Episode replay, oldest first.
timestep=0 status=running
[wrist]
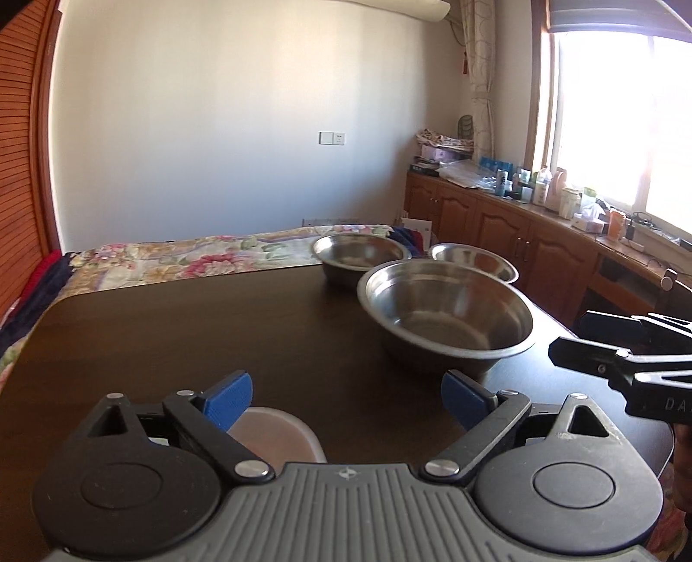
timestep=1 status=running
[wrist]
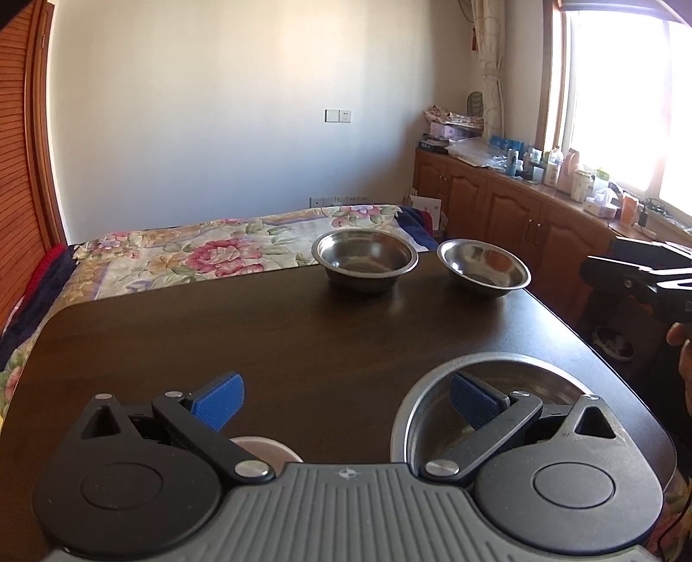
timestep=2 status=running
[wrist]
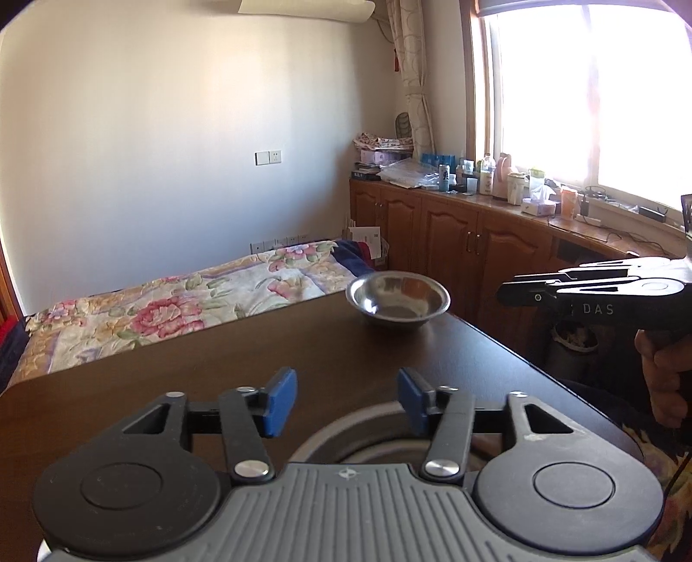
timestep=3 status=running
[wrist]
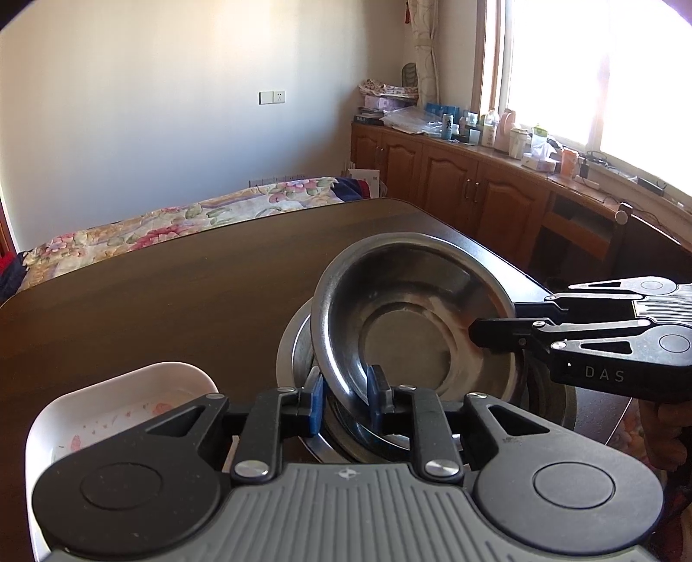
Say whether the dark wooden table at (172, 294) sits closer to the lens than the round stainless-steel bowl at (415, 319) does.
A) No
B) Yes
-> A) No
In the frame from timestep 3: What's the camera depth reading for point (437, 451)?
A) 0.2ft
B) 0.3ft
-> A) 0.2ft
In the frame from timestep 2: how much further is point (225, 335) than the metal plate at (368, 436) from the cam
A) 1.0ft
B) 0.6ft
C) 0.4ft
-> B) 0.6ft
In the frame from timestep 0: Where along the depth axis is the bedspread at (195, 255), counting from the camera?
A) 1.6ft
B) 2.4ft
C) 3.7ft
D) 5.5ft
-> C) 3.7ft
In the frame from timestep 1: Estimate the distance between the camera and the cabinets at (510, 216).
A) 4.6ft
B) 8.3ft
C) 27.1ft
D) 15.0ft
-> A) 4.6ft
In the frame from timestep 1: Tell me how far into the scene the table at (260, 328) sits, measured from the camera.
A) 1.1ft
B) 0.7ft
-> A) 1.1ft
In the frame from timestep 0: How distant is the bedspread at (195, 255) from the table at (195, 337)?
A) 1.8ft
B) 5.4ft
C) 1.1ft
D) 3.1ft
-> D) 3.1ft
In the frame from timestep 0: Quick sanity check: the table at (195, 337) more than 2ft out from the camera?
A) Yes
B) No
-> B) No
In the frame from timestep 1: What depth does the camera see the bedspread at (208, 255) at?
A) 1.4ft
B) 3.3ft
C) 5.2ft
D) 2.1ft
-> B) 3.3ft
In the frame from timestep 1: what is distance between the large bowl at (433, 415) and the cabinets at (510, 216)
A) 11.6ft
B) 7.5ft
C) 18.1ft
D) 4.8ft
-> D) 4.8ft
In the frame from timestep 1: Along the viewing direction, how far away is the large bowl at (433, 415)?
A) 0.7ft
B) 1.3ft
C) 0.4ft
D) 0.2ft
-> A) 0.7ft
